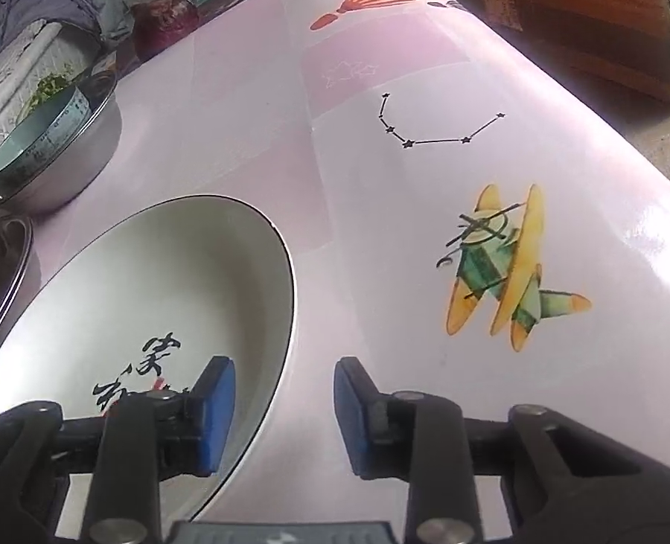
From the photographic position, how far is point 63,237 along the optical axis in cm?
38.0

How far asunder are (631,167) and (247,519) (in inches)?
7.80

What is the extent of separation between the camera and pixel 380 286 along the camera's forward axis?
0.21 m

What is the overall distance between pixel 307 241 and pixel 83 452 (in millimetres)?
174

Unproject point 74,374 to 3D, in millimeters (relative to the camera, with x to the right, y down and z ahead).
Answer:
(-106, 44, 209)

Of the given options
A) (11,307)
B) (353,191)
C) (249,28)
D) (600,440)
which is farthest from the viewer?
(249,28)

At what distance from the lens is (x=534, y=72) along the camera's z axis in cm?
28.3

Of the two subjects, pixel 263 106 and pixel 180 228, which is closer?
pixel 180 228

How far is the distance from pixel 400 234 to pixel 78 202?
0.30m

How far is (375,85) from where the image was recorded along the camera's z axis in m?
0.30

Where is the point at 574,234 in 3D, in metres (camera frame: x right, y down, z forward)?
(0.087, -0.013, 0.188)

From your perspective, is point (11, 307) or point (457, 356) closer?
point (457, 356)

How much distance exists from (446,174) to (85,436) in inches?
7.37

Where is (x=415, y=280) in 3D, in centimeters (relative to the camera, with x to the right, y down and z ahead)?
(3.0, 0.3, 20.7)

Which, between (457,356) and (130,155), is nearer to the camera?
(457,356)

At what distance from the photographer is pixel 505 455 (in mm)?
88

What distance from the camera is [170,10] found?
2.056ft

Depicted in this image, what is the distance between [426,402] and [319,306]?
0.13m

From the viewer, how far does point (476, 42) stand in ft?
1.04

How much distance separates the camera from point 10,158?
444mm

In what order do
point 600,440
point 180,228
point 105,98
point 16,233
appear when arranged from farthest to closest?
1. point 105,98
2. point 16,233
3. point 180,228
4. point 600,440

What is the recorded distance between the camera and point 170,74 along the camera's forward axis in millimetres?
494

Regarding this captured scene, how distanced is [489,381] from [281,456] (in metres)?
0.07
